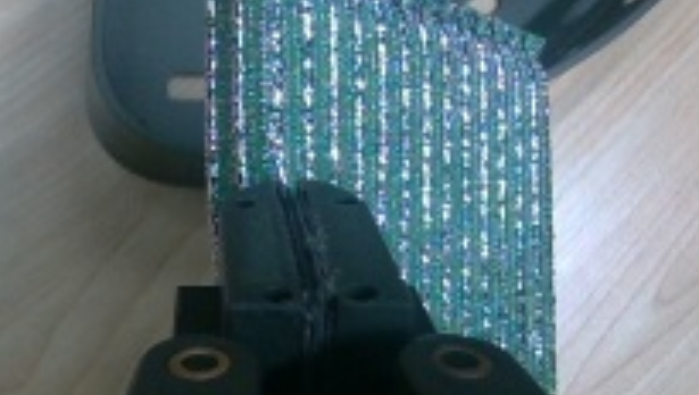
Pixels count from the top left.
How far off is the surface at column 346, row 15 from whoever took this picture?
15.2 centimeters, roughly.
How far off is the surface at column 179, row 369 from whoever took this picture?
7.1 centimeters, roughly.
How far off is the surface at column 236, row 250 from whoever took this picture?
9.2 centimeters, roughly.
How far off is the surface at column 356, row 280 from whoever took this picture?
8.7 centimeters, roughly.
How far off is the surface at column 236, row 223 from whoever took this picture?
9.9 centimeters, roughly.
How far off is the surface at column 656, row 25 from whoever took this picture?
28.6 centimeters, roughly.
